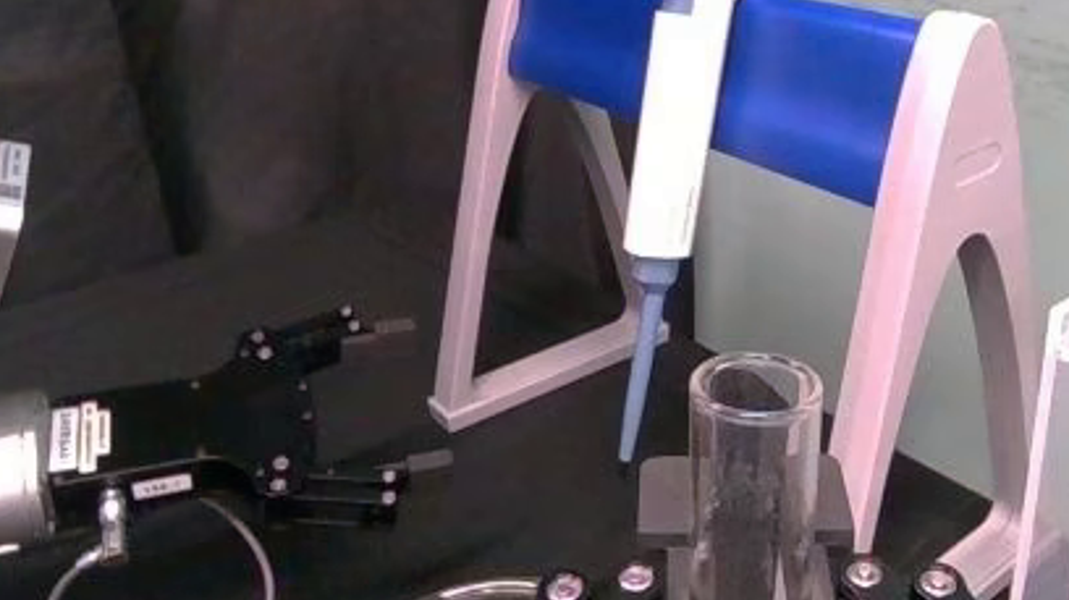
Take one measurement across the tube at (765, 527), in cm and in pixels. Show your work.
Real size ≈ 1.6 cm
Endpoints: (695, 527), (813, 527)
Size in pixels = 813 − 695 = 118 px
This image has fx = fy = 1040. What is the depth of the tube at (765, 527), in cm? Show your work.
Depth = focal length × real size / size in pixels = 1040 × 1.6 / 118 = 14.1 cm
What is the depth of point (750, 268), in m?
1.08
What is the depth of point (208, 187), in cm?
82.6
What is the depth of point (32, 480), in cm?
37.6
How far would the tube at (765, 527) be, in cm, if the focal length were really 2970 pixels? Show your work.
Depth = focal length × real size / size in pixels = 2970 × 1.6 / 118 = 40.3 cm
